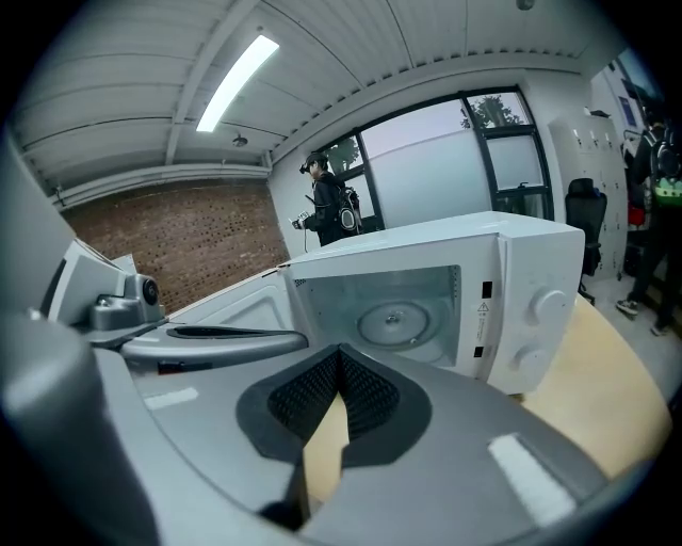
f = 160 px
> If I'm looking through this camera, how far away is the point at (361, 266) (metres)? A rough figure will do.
0.2 m.
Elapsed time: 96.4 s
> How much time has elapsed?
The elapsed time is 96.4 s.
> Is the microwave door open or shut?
Open
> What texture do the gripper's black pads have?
The black pads have a bumpy, grid-like texture.
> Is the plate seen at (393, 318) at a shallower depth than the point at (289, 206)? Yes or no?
Yes.
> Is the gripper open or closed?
The gripper looks closed, with its jaw tips touching.
